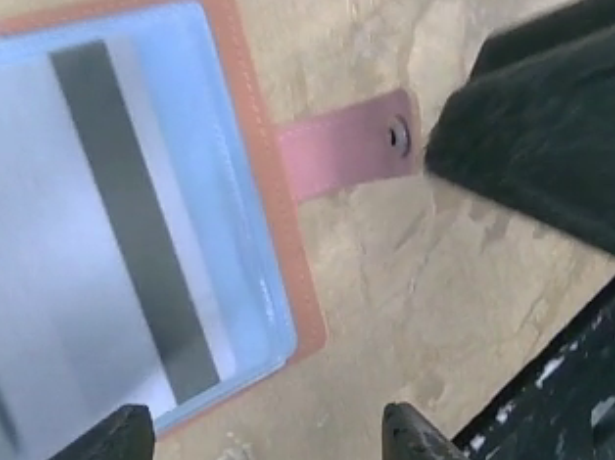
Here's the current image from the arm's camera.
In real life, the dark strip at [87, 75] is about 4 inches long.
